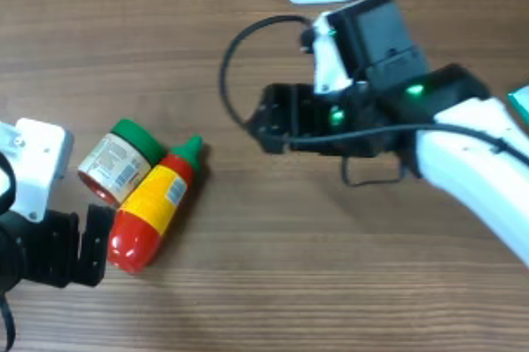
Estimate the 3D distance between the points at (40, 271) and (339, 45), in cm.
31.3
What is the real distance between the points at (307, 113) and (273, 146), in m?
0.046
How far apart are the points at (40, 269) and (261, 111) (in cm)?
27.6
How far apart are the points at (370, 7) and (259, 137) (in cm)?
20.5
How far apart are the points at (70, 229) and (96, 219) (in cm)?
2.9
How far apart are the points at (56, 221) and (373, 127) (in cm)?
26.3
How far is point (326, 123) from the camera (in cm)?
74.0
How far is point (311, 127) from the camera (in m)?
0.752
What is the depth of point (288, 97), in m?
0.752
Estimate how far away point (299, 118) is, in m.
0.745
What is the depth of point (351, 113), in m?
0.709
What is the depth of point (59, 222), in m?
0.631
